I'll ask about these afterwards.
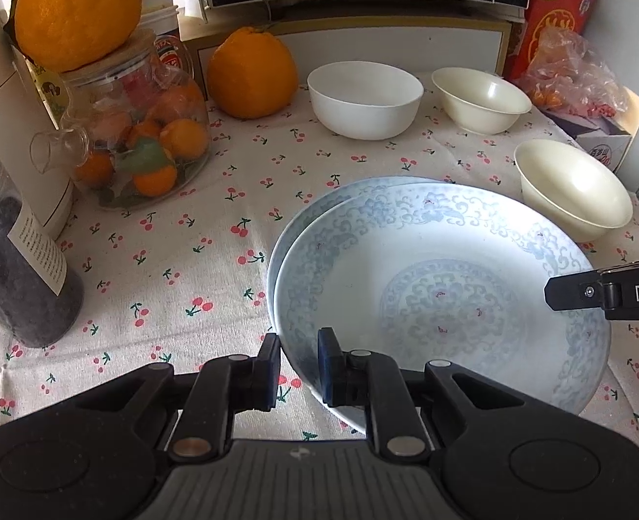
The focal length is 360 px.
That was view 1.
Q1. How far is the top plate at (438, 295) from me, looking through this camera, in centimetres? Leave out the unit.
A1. 20.3

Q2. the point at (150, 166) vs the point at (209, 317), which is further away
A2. point at (150, 166)

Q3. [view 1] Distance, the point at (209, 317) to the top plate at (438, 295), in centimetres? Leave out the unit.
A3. 13.6

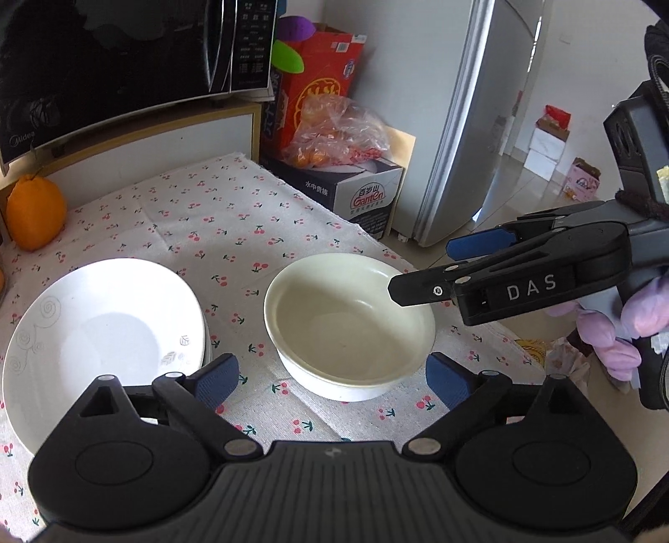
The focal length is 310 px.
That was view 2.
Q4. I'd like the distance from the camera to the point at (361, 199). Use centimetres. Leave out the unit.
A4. 72.5

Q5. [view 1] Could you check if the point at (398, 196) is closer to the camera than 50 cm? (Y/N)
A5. Y

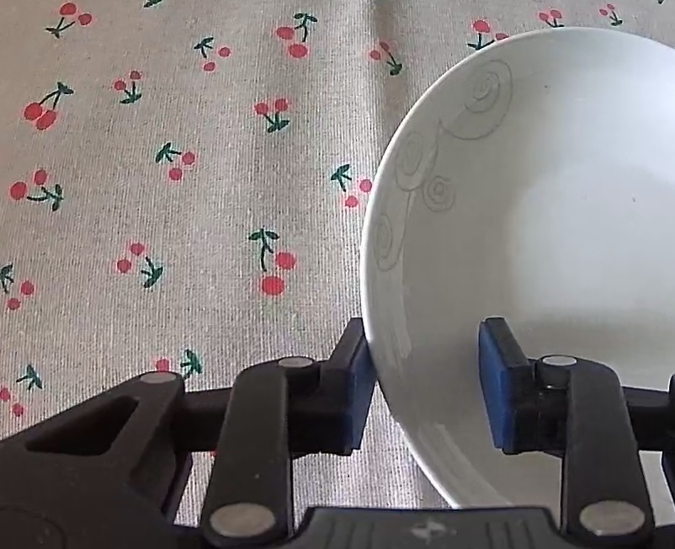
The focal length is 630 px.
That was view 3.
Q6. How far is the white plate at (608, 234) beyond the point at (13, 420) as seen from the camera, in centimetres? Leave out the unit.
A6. 3.2

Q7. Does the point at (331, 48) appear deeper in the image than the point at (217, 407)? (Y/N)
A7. Y

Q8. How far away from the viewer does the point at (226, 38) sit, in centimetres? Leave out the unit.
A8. 19.7

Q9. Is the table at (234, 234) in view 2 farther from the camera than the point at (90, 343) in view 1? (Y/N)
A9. Y

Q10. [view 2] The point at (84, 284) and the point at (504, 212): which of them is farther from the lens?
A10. point at (504, 212)

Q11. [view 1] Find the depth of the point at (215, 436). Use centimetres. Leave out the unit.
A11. 6.2

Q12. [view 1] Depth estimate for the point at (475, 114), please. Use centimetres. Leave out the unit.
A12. 31.7

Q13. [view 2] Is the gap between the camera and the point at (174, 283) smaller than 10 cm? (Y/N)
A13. N

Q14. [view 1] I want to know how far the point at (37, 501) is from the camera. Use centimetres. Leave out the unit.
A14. 3.4

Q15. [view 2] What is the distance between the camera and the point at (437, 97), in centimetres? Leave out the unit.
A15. 63.0

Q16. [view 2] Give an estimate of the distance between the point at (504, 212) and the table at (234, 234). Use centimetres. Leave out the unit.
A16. 138.5

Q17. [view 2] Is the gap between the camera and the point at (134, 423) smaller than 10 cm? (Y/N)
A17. Y

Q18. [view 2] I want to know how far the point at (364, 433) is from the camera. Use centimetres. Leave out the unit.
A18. 19.4

